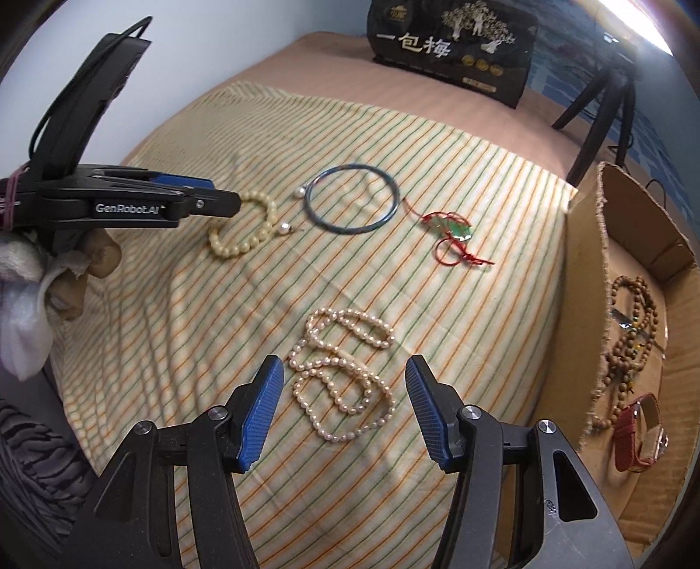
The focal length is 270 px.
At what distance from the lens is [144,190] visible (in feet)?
0.318

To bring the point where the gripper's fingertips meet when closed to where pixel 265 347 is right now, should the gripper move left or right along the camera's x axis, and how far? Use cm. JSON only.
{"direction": "left", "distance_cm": 4.7}

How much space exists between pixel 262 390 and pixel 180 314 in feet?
0.387

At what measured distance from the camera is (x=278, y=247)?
177mm

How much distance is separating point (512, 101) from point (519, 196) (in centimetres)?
19.7

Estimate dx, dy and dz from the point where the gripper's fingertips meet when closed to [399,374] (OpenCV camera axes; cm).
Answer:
(2.8, 0.8, 0.7)

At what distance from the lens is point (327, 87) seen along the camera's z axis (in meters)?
0.271

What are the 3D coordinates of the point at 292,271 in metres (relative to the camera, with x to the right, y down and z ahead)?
(-0.033, -0.013, 0.168)

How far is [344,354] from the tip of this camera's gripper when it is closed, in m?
0.014

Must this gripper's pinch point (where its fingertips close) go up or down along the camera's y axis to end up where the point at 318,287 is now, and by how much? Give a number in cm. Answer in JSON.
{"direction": "up", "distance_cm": 3.9}

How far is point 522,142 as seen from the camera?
0.690 ft

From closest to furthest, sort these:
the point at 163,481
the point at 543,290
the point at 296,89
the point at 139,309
the point at 163,481, the point at 543,290, the point at 139,309, the point at 296,89

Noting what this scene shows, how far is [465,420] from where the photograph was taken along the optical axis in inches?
2.77

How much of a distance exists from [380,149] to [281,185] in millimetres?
90

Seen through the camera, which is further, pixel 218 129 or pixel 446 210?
pixel 218 129

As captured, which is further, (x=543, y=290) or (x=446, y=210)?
(x=446, y=210)

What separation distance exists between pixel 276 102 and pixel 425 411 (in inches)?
13.46

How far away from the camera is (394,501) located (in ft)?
0.357

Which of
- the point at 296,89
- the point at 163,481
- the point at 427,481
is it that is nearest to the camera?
the point at 163,481

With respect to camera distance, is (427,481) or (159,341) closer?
(427,481)

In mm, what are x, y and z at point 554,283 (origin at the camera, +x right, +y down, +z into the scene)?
(144, -5, 144)

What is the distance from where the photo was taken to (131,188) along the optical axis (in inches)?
3.63

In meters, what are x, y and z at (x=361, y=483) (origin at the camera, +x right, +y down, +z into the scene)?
(0.009, 0.101, 0.115)

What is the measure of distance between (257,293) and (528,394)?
17.6 cm

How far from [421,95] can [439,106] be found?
0.034 metres

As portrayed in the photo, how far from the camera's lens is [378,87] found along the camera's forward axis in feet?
0.863

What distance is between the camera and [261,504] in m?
0.113
